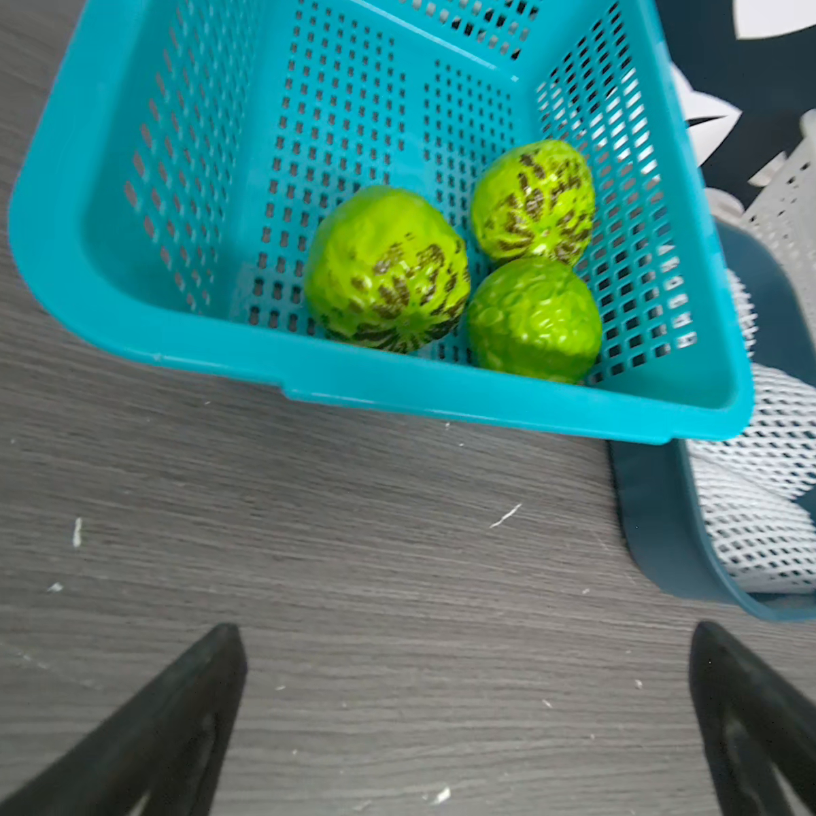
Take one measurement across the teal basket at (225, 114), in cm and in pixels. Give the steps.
Physical size ≈ 27.1 cm
Edges: (9, 221), (711, 221)
Size in pixels = 711 - 9 = 702 px
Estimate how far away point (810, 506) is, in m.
0.303
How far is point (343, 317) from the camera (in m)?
0.193
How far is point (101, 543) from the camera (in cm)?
17.1
